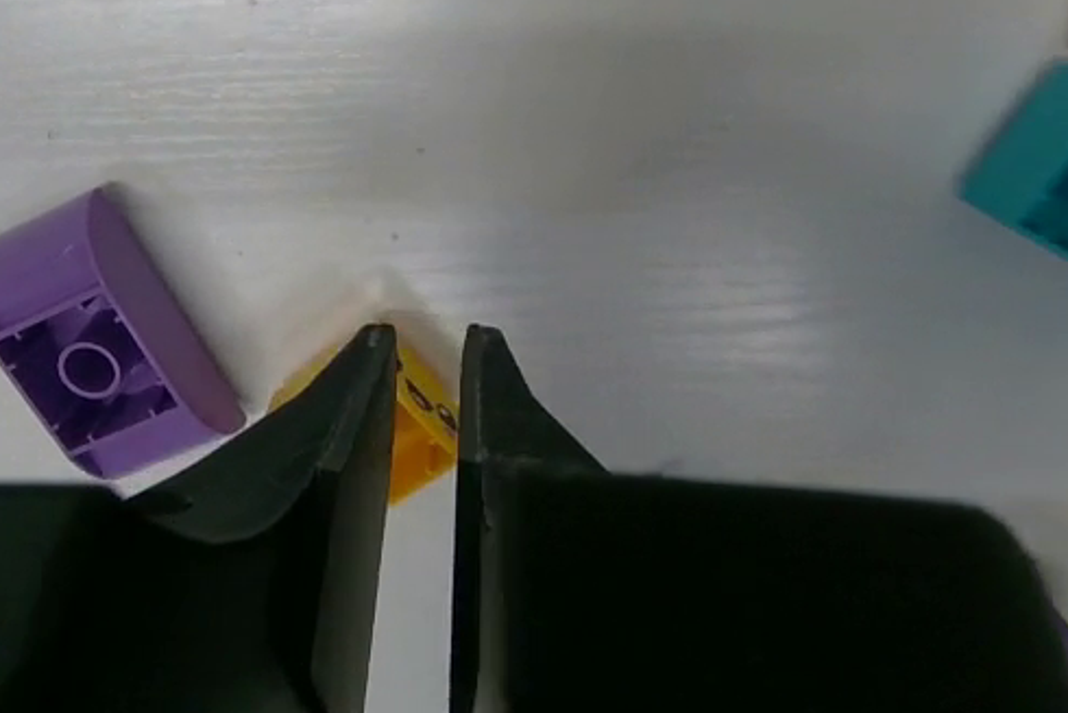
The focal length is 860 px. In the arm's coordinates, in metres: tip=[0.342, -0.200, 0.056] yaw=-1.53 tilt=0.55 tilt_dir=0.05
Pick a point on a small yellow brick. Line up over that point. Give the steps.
Small yellow brick: pixel (417, 424)
Where the gripper would land: (417, 266)
Error right in the picture ≈ 0.001 m
Error up in the picture ≈ -0.030 m
Picture right, in the arm's axes = (cos(yaw), sin(yaw)) = (cos(-1.53), sin(-1.53)) = (0.041, -0.999)
Picture up, in the arm's axes = (-sin(yaw), cos(yaw)) = (0.999, 0.041)
Move = error right · picture right + error up · picture up = 0.001 · (0.041, -0.999) + (-0.030) · (0.999, 0.041) = (-0.030, -0.002) m
Goal = tip + move = (0.342, -0.200) + (-0.030, -0.002) = (0.312, -0.202) m
Length of the move = √((-0.030)² + (-0.002)²) = 0.030 m
Lined up already (within 0.02 m)? 0.030 ≥ 0.02, so no
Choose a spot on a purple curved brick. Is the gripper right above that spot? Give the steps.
Purple curved brick: pixel (94, 365)
Where the gripper would land: (417, 266)
Error right in the picture ≈ -0.068 m
Error up in the picture ≈ -0.018 m
Picture right, in the arm's axes = (cos(yaw), sin(yaw)) = (cos(-1.53), sin(-1.53)) = (0.041, -0.999)
Picture up, in the arm's axes = (-sin(yaw), cos(yaw)) = (0.999, 0.041)
Move = error right · picture right + error up · picture up = -0.068 · (0.041, -0.999) + (-0.018) · (0.999, 0.041) = (-0.021, 0.067) m
Goal = tip + move = (0.342, -0.200) + (-0.021, 0.067) = (0.321, -0.133) m
Length of the move = √((-0.021)² + 0.067²) = 0.070 m
Lined up (within 0.02 m)? 0.070 ≥ 0.02, so no
